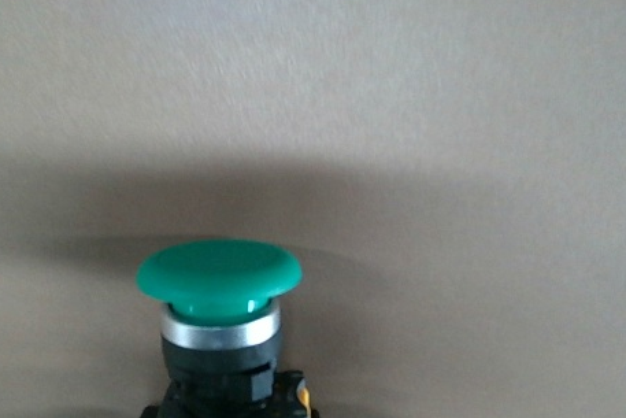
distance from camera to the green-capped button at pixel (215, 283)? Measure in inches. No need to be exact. About 5 in.
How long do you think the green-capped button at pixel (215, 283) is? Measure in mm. 37 mm or so.
